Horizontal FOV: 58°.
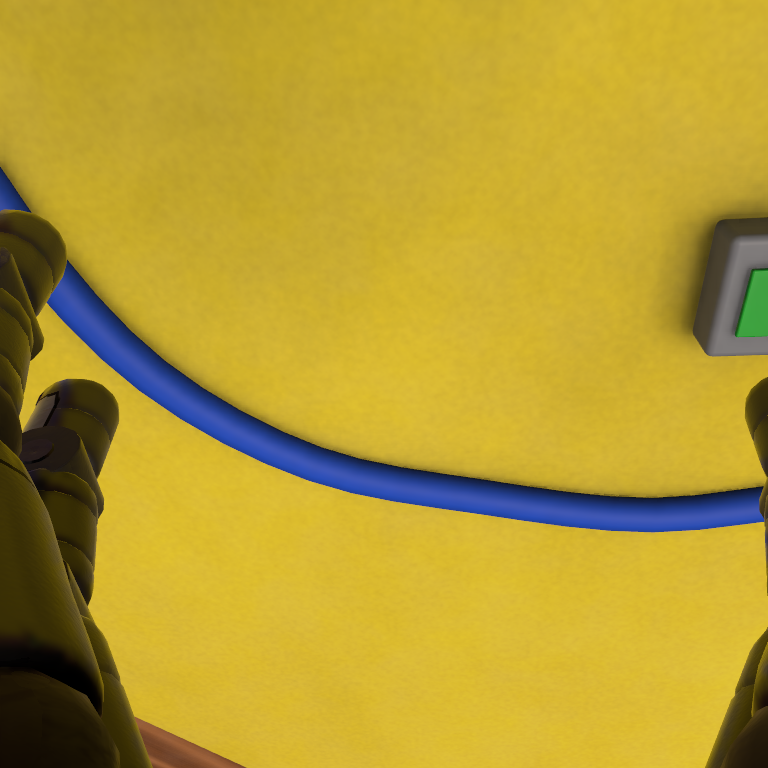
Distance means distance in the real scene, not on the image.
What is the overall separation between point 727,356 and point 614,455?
88 mm

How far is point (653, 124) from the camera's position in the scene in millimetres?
310

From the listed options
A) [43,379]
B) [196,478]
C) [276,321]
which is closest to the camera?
[276,321]

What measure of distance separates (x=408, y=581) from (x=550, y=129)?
324 millimetres

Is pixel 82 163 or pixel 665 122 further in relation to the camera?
pixel 82 163

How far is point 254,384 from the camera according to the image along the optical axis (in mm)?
403

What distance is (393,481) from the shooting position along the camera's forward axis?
426 mm

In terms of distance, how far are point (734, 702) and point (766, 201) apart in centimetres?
30.6

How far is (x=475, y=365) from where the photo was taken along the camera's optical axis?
0.39 meters

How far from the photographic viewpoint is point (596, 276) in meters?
0.35

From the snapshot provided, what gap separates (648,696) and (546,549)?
0.20 m

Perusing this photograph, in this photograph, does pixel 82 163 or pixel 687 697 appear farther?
pixel 687 697

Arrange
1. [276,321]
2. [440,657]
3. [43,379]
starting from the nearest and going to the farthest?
[276,321]
[43,379]
[440,657]

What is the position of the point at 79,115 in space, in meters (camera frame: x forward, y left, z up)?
(0.319, 0.142, 0.125)

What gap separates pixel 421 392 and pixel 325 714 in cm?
35.9

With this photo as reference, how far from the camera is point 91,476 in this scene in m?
0.13

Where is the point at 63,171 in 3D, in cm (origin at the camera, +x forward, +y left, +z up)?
(33.5, 15.7, 10.4)

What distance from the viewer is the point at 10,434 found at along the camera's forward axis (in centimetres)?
8.3

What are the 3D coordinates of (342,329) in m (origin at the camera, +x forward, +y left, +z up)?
(0.379, 0.023, 0.030)

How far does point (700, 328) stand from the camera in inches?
13.97

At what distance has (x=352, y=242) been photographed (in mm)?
349

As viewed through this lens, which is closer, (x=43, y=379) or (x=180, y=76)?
(x=180, y=76)

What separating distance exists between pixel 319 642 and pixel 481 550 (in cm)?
16.4
